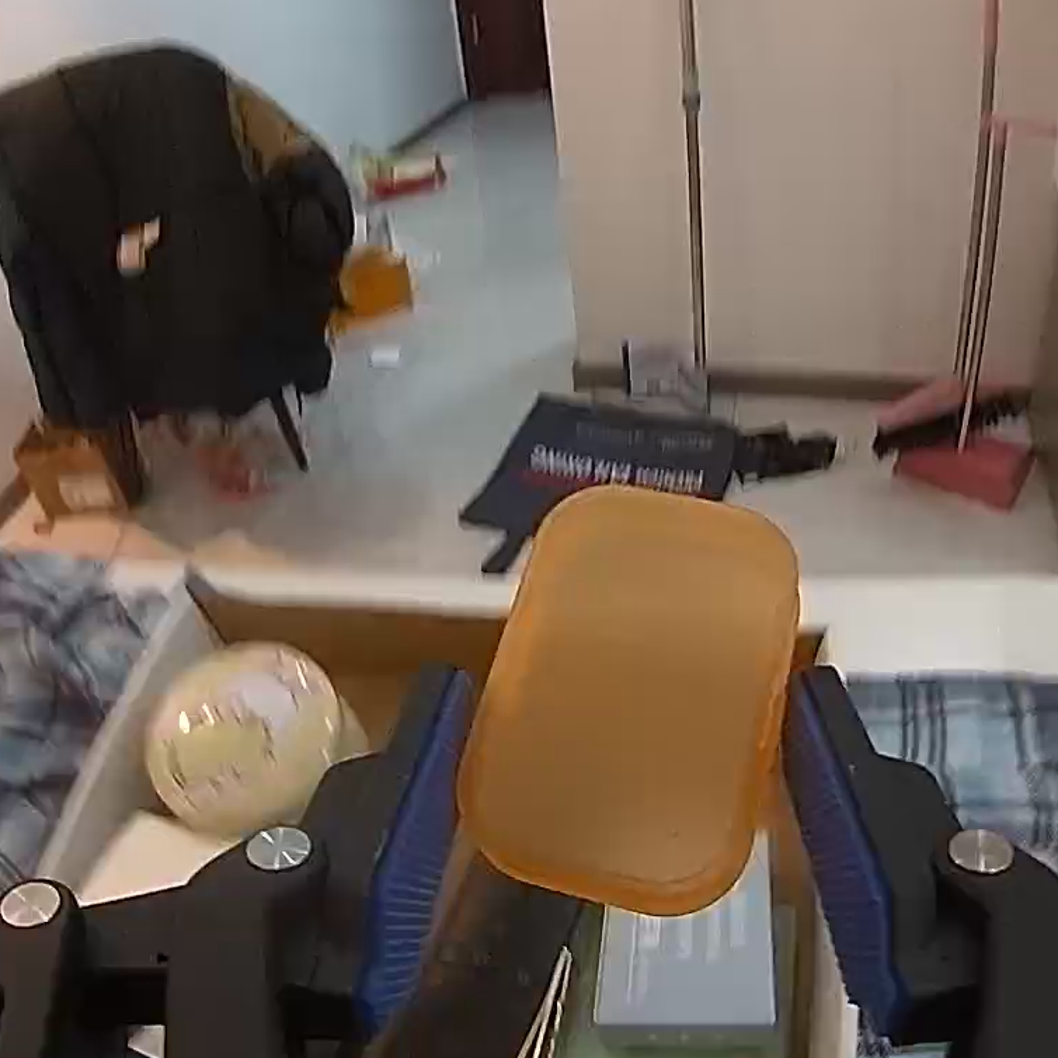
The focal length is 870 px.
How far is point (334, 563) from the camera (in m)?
1.492
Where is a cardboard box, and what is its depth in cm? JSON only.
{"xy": [368, 651], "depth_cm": 30.5}
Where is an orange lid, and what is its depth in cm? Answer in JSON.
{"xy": [633, 707], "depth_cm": 11.1}
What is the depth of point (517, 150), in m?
3.407
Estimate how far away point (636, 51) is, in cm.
141.0
